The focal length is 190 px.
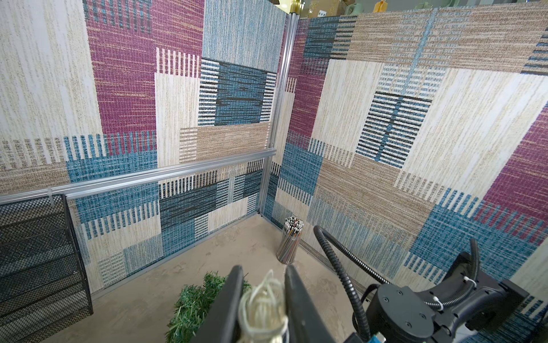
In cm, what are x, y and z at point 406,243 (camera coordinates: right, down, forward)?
(51.0, 25.8, 68.7)

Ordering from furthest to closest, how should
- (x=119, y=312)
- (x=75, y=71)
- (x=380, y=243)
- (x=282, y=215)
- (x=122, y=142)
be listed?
(x=282, y=215)
(x=380, y=243)
(x=119, y=312)
(x=122, y=142)
(x=75, y=71)

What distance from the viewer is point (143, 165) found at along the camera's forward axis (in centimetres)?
61.7

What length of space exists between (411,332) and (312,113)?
0.754 metres

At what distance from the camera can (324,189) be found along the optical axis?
878 millimetres

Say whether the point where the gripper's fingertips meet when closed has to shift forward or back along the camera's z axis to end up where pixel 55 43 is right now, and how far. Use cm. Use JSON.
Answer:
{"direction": "forward", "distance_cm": 29.0}

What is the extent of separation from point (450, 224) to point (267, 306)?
784 mm

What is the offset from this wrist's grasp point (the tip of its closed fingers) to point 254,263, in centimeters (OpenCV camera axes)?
(-4.5, 34.2, 74.0)

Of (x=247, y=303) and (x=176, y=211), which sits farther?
(x=176, y=211)

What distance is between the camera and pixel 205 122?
28.31 inches

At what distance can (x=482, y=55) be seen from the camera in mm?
484

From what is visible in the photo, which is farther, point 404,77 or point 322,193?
point 322,193

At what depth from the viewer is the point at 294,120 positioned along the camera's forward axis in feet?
3.036

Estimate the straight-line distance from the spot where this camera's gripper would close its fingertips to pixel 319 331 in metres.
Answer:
0.040

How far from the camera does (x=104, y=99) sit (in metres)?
0.478

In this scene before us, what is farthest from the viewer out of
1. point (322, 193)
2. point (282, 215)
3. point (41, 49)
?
point (282, 215)

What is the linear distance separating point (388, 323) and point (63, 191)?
0.674 metres

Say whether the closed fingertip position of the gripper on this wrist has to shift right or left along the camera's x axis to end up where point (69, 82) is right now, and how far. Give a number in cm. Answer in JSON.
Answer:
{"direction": "left", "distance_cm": 43.2}

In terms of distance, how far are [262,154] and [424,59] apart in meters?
0.662

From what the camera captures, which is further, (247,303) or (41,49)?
(41,49)

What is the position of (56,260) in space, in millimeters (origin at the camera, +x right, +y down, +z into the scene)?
(-555, 235, 510)

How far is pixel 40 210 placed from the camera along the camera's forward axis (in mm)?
441

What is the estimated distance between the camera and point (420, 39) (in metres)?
0.557

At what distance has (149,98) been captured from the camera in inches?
21.70

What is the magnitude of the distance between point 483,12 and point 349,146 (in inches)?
17.82

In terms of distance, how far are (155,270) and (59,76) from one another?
0.641 meters

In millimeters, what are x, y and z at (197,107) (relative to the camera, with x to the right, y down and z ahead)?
(-236, -191, 668)
